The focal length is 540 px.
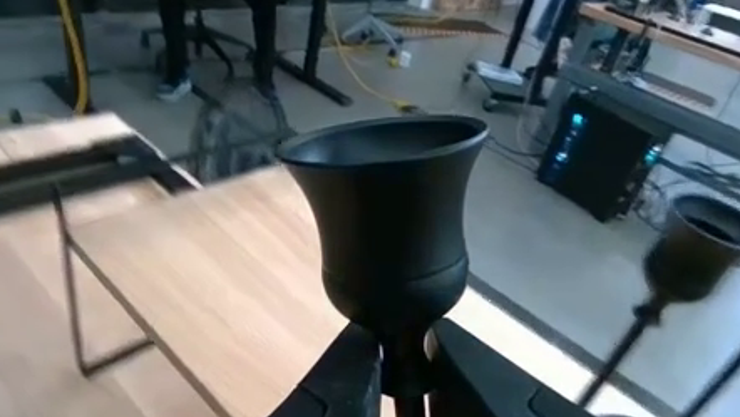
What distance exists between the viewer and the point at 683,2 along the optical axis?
2.799 meters

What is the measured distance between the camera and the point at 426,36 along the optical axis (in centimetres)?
470.0

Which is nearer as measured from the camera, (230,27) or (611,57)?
(611,57)

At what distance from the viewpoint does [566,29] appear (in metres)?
3.093

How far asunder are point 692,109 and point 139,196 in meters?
2.615

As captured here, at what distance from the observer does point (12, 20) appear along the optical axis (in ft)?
10.521

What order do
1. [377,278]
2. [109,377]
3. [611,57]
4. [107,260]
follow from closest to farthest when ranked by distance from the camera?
[377,278] < [107,260] < [109,377] < [611,57]

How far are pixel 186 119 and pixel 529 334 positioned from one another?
2.519m

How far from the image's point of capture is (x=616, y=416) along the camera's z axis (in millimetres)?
312

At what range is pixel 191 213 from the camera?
399 mm

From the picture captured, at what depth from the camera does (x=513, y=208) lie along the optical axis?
8.477ft

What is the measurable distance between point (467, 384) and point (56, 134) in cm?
77.9

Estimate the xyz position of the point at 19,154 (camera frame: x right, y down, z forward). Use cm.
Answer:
(-42.9, -6.5, 65.6)

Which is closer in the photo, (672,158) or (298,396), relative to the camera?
(298,396)

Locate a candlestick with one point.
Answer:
[382, 230]

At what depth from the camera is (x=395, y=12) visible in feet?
16.234

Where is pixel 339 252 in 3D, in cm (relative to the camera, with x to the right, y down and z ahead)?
(-0.5, 0.8, 9.4)

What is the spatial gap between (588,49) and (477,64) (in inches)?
38.40
